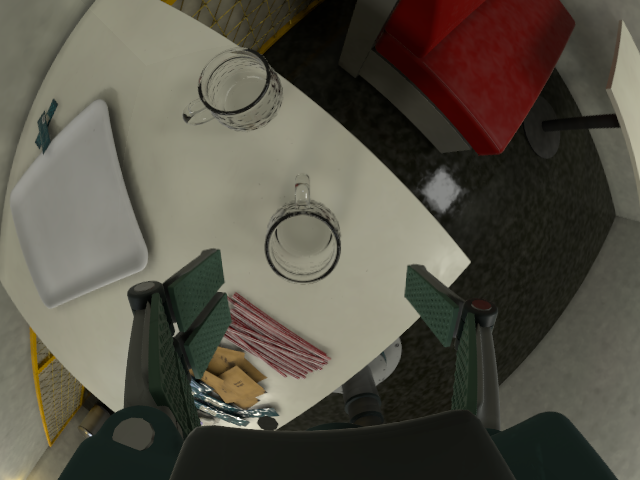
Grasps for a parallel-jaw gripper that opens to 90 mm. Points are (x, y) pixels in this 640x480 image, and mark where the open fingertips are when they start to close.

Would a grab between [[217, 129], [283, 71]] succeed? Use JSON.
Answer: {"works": true}

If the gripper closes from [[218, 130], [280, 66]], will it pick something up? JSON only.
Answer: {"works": true}

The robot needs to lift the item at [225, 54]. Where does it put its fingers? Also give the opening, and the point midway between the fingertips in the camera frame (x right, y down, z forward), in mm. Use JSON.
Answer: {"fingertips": [[221, 127], [281, 81]], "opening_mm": 90, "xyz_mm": [-81, -160, 266]}

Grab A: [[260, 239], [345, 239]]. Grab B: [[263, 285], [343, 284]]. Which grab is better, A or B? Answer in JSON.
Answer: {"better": "A", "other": "slips"}

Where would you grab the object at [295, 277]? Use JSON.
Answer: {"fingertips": [[258, 237], [347, 244]]}

